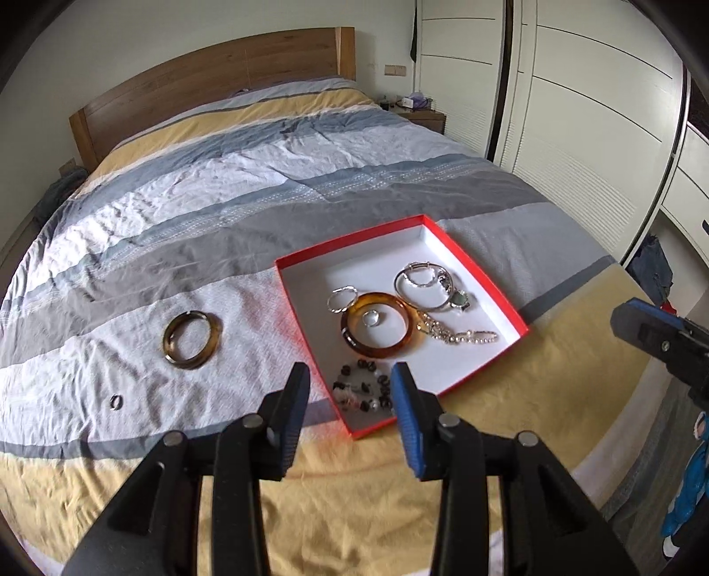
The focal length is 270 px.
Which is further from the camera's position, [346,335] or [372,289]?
[372,289]

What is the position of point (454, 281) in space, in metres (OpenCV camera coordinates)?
(0.127, -0.021, 0.317)

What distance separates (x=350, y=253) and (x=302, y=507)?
0.284 meters

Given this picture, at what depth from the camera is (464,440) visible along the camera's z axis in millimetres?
66

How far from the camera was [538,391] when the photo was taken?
22.4 cm

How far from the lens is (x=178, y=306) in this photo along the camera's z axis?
0.300m

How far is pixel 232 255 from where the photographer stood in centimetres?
36.7

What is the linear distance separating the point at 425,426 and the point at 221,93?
176.8 cm

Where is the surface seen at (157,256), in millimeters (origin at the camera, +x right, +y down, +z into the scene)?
(-329, -72, 375)

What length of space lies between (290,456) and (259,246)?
13.64 inches

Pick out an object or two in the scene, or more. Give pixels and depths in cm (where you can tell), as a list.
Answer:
- small ring (116, 401)
- small watch (459, 301): 29.3 cm
- sparkly chain (461, 337)
- blue toy (691, 479)
- amber bangle (352, 317)
- wooden headboard (213, 75)

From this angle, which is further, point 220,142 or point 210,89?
point 210,89

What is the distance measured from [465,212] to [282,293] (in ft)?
1.069

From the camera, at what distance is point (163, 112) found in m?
1.007

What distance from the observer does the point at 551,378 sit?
23.1 cm

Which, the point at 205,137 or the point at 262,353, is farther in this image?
the point at 205,137

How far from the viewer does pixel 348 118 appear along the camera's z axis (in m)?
0.910

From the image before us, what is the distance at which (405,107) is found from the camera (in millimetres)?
1455
